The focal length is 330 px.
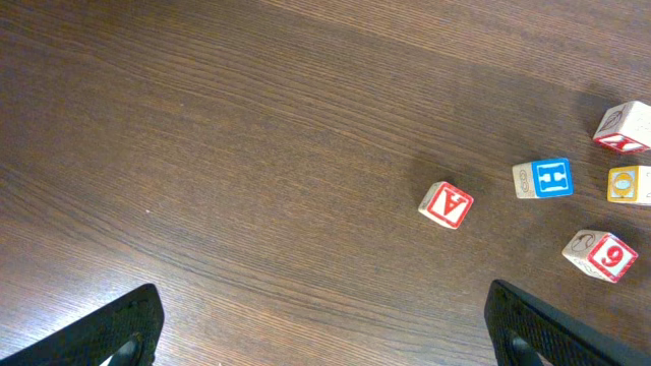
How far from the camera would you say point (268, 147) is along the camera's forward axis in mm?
314

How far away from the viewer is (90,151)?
1.060 feet

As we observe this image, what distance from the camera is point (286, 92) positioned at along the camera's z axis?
0.317 m

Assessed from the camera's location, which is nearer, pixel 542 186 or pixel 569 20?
pixel 542 186

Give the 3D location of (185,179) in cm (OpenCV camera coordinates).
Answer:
(-13.5, -0.4, 31.6)

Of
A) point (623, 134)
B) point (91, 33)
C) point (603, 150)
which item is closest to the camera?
point (623, 134)

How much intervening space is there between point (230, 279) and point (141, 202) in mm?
114

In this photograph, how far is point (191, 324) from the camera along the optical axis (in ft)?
1.007

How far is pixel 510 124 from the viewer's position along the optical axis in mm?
303

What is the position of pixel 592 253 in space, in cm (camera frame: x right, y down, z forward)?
(21.4, 5.6, 26.2)

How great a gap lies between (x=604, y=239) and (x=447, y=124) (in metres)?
0.156

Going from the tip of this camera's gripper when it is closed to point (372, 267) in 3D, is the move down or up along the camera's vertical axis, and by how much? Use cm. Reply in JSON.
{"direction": "down", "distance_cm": 4.3}

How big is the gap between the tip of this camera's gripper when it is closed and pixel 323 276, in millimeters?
214

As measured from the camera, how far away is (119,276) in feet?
1.028

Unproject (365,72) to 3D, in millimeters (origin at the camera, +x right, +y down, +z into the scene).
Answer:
(38, -106, 314)

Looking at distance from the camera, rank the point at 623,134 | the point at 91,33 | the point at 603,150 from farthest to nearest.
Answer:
the point at 91,33 → the point at 603,150 → the point at 623,134

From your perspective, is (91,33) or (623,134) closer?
(623,134)

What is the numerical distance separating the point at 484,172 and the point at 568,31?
6.13 inches

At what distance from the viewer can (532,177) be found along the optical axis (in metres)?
0.270

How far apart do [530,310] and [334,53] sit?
28.9cm

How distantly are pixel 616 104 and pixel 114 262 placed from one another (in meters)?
0.492

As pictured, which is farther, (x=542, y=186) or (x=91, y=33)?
(x=91, y=33)

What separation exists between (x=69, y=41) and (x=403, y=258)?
1.296ft

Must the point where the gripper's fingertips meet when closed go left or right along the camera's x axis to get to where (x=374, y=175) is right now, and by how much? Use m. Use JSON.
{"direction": "right", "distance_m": 0.046}

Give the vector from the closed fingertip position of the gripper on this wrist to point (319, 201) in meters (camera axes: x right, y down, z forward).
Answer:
(-0.005, -0.017, 0.213)

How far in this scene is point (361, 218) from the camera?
0.305 m

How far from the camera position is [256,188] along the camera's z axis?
0.312 m
